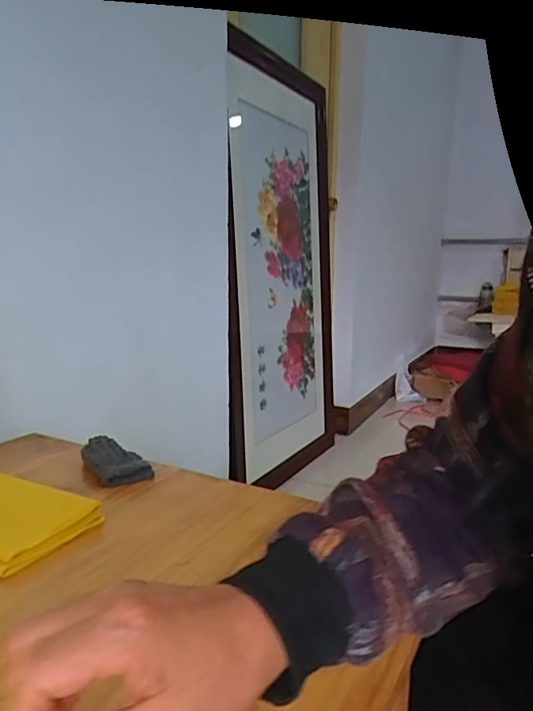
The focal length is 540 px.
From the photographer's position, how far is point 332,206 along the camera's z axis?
205.6cm

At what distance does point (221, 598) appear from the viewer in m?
0.256

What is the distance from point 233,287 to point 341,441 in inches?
36.02

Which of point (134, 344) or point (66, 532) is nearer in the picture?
point (66, 532)

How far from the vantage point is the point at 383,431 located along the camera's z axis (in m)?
2.276

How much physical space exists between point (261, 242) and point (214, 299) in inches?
13.90

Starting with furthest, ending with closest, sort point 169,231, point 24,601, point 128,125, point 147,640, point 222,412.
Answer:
point 222,412 > point 169,231 > point 128,125 > point 24,601 > point 147,640

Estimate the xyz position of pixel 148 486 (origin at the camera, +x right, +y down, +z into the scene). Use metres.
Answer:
(-0.147, 0.162, 0.664)

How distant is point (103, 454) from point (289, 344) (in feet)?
3.831

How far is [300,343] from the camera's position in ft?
6.169

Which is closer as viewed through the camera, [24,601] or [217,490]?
[24,601]

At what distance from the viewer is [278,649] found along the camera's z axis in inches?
10.00

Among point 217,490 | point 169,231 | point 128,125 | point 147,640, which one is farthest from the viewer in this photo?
point 169,231

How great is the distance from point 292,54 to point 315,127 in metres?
0.249

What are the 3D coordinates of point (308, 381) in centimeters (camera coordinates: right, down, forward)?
(15.2, 9.2, 191.9)

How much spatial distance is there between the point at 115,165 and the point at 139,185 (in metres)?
0.122

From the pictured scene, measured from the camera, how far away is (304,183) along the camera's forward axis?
1871mm

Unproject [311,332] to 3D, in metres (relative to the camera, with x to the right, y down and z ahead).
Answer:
(0.164, -0.086, 1.966)

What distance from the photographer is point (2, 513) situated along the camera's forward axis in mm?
556

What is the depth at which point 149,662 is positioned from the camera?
8.73 inches

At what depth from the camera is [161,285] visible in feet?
3.962

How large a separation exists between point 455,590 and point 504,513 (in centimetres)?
5.5

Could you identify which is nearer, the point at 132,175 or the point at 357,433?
the point at 132,175
